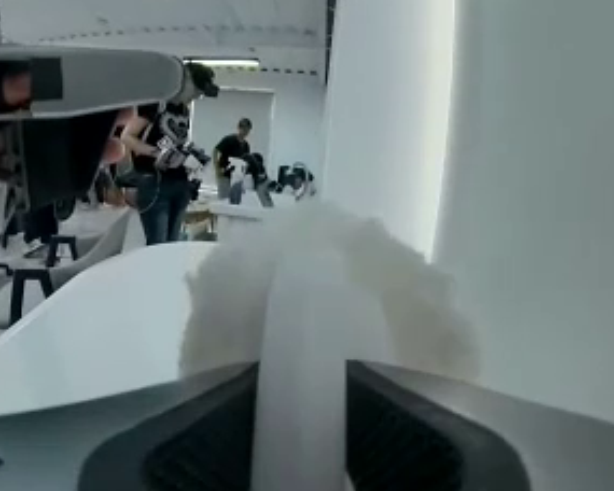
Work out how far the point at (414, 132) is from the camera's viewpoint. Round it.
18 in
Work out how far the point at (291, 95) is from the camera's viewpoint. Round it.
152 in
Work out how far the point at (199, 13) is from the camera's viewpoint. Round it.
123 in
Work out how far the point at (171, 410) is from the camera's viewpoint. Round it.
3 in
Work out how far the point at (102, 3) is from the camera's viewpoint. Round it.
107 in
